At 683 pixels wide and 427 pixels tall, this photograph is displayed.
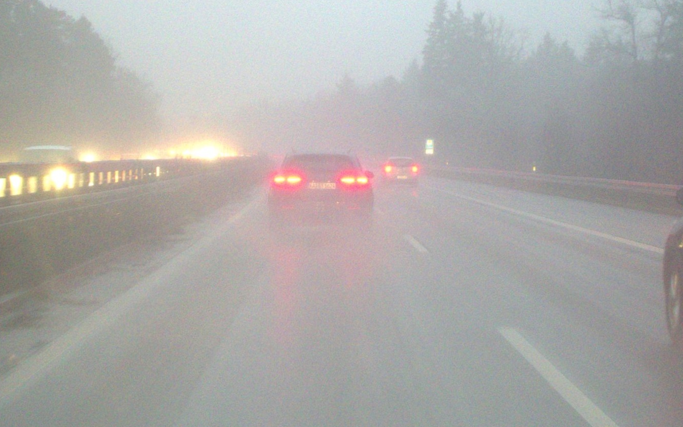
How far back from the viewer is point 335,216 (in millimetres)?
29576

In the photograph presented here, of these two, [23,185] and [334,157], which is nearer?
[23,185]

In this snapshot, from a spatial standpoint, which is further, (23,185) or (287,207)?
(287,207)

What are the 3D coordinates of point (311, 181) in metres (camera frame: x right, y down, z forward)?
(-0.50, -0.54, 29.59)

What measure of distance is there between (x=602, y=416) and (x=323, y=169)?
761 inches

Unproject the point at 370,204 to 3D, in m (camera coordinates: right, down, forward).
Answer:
(0.49, -0.16, 29.55)

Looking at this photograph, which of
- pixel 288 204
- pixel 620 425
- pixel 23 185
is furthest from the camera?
pixel 288 204

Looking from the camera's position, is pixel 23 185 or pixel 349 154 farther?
pixel 349 154

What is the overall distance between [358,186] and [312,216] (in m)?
0.93

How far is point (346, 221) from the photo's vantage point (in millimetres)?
29604

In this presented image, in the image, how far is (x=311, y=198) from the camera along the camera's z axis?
29.5 metres

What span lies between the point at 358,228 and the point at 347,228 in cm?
20

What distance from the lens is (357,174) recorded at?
97.1ft

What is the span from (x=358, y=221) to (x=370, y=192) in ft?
1.75

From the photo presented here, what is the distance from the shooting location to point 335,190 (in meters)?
29.6

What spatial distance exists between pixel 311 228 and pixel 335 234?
0.41 metres

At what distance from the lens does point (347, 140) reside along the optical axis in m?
29.7

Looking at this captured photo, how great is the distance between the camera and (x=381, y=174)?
2954 cm

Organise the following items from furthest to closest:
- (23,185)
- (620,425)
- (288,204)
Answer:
1. (288,204)
2. (23,185)
3. (620,425)

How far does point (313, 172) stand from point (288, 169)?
44 centimetres

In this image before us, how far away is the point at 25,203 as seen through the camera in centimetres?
2376

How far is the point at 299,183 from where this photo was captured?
96.7 feet

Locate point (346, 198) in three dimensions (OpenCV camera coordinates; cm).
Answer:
(9, -25, 2960)
